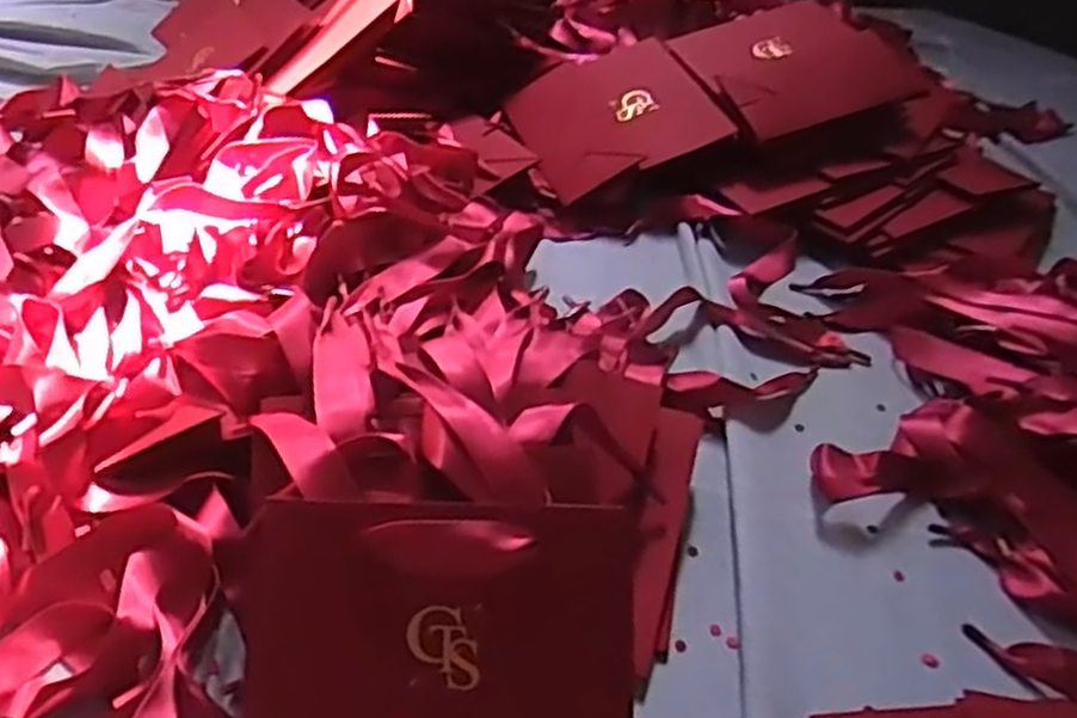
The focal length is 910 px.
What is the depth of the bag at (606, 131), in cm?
70.6
